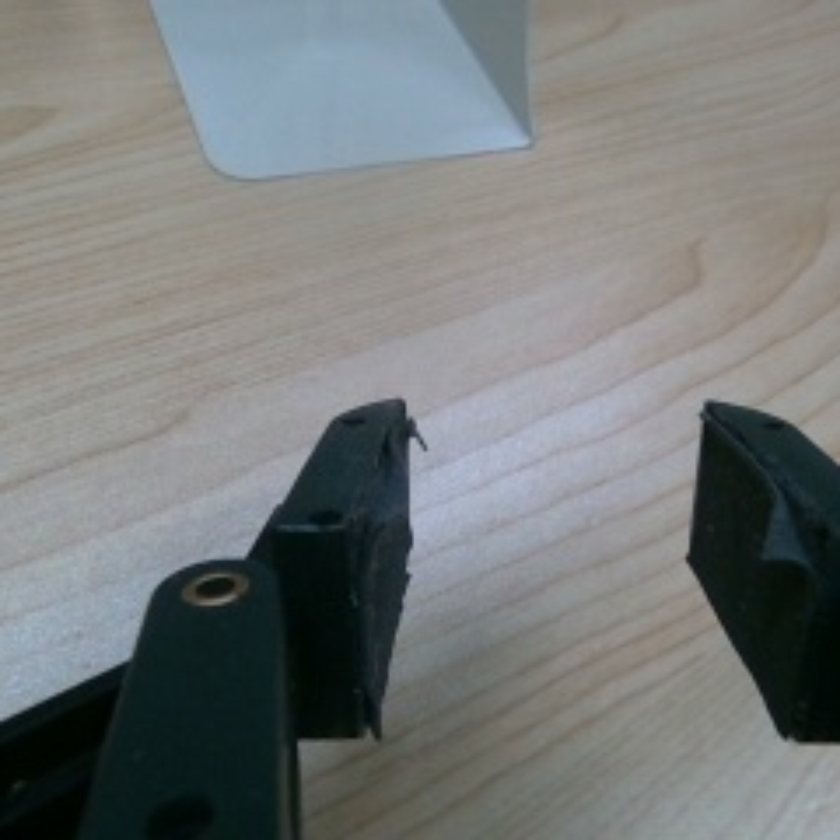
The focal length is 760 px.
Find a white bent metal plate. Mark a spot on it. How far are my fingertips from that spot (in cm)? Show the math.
Where the fingertips would meet: pixel (544, 471), depth ≈ 11.4 cm
White bent metal plate: pixel (327, 82), depth ≈ 20.6 cm
Ahead = object depth - fingertip depth = 20.6 - 11.4 = 9.2 cm
Right of the fingertips ≈ -5.1 cm
Down from the fingertips ≈ -10.0 cm
Straight-line distance = sqrt(ahead^2 + right^2 + down^2) = sqrt(9.2^2 + (-5.1)^2 + (-10.0)^2) = 14.5 cm
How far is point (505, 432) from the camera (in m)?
0.155
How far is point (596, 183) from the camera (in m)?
0.206
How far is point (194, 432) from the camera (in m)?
0.141
